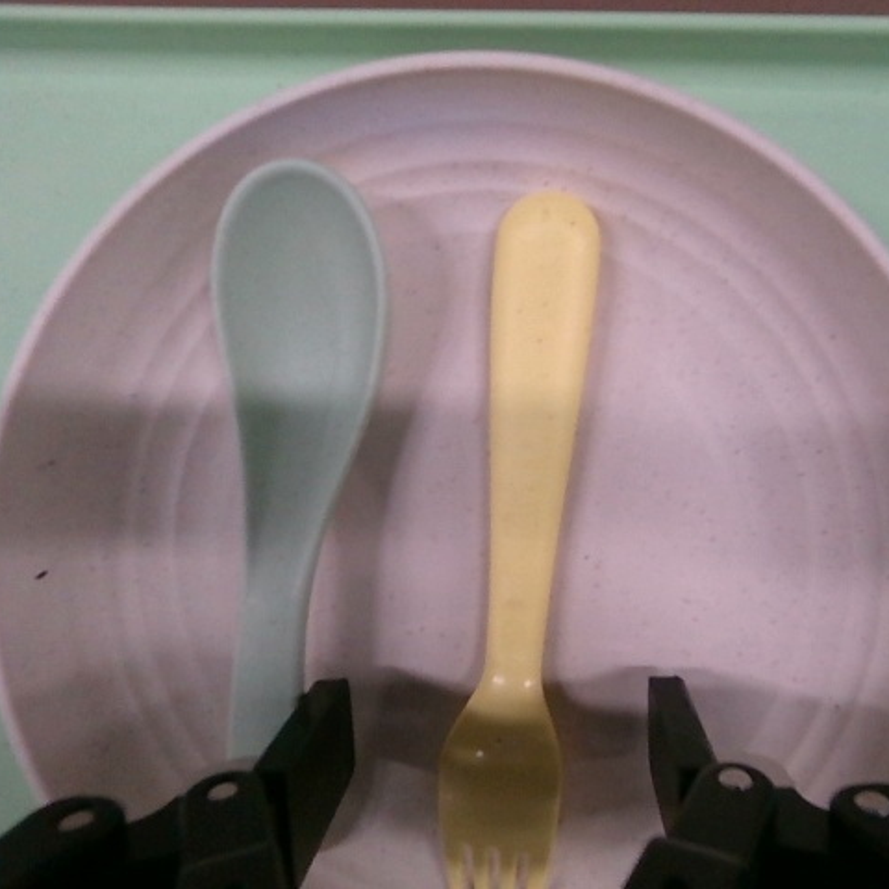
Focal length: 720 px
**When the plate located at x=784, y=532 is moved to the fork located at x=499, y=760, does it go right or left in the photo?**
Left

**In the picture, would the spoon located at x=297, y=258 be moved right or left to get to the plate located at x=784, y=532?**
Right

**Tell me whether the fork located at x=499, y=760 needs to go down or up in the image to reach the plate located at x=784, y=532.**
Up

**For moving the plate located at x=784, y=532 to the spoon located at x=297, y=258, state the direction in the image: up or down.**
Up

